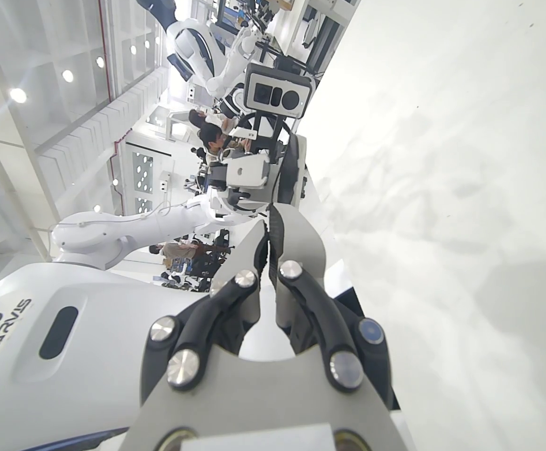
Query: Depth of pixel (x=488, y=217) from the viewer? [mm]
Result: Pixel (x=488, y=217) sits about 169 mm away.
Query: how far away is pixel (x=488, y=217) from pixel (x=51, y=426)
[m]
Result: 0.530 m
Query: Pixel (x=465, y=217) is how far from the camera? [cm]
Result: Its depth is about 18.4 cm.
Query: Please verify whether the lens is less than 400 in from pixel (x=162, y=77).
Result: yep
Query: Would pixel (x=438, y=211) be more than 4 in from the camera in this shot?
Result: yep
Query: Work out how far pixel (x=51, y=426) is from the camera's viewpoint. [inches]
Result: 10.4 in.
